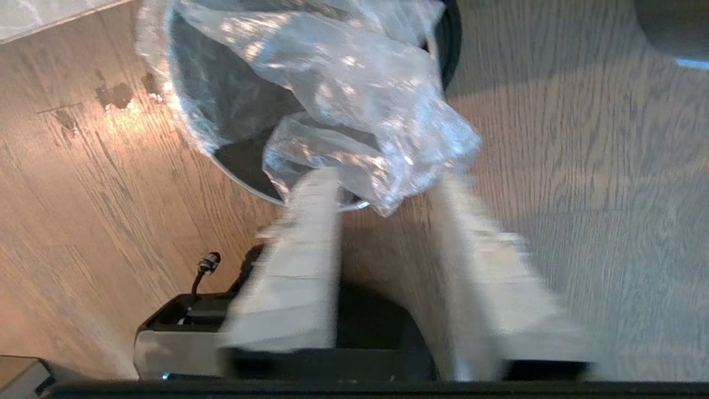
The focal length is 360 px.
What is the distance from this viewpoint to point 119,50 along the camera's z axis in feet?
2.006

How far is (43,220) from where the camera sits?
0.871m

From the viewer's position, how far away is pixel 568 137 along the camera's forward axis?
50.0cm

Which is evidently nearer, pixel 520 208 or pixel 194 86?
pixel 194 86

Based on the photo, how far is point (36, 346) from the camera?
119.6 centimetres

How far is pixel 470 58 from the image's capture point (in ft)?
1.592

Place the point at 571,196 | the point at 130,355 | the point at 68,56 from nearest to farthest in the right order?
the point at 571,196
the point at 68,56
the point at 130,355

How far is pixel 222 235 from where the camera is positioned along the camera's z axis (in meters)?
0.752

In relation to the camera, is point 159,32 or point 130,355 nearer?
point 159,32

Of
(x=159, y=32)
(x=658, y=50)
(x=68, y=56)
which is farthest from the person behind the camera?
(x=68, y=56)

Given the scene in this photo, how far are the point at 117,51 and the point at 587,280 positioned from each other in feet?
2.930

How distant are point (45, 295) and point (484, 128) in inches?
49.92

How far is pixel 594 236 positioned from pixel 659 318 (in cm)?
20.2

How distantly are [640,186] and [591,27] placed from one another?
0.773 ft

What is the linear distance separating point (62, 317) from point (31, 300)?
0.342 feet

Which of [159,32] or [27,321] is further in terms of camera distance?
[27,321]

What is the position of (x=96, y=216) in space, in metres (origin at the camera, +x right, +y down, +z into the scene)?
(-0.600, 0.035, 0.820)

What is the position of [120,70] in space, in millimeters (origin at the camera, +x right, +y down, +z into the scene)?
(-418, -232, 630)

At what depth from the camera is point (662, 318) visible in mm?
594

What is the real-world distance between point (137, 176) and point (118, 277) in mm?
347

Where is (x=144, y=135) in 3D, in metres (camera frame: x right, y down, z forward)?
(-0.406, -0.126, 0.682)

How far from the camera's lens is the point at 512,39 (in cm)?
46.3

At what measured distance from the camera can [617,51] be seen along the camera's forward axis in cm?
44.2
